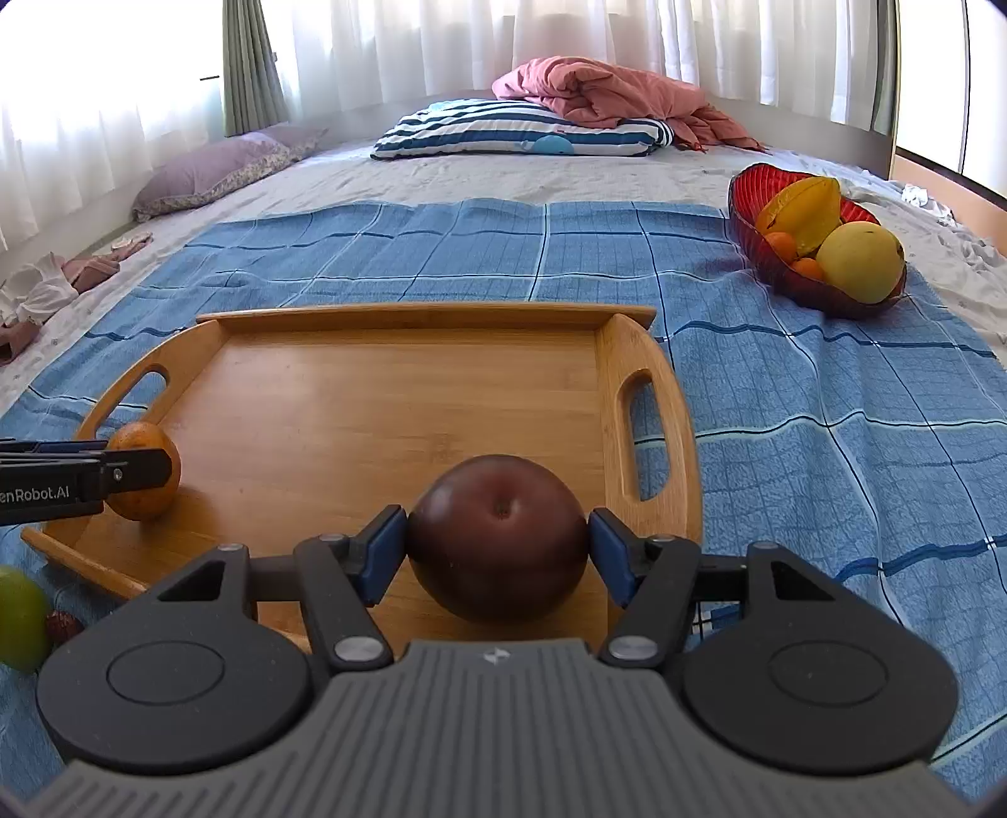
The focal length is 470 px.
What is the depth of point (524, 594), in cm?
11.7
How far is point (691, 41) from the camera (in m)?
1.074
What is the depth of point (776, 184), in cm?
42.0
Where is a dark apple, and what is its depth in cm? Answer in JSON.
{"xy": [498, 535], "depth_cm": 11.9}
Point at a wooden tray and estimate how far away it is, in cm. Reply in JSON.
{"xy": [302, 421], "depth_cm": 26.2}
